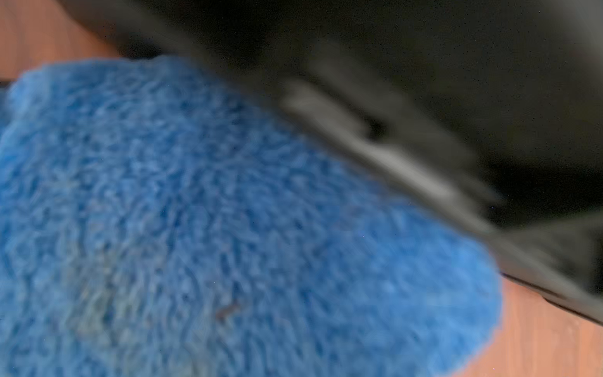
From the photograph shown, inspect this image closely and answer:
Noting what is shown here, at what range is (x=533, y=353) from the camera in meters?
0.247

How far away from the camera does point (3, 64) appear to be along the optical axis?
80 mm

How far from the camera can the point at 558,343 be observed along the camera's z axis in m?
0.263

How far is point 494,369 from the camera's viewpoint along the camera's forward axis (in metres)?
0.223

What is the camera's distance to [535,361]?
9.83 inches

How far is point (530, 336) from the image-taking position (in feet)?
0.793

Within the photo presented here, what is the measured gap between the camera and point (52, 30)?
85 millimetres

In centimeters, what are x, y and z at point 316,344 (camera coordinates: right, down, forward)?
(0.3, 2.8, 5.0)

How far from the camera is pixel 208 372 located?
1.86 inches

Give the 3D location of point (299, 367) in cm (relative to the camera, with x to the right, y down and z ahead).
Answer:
(-0.1, 3.2, 4.8)

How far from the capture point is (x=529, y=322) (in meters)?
0.238
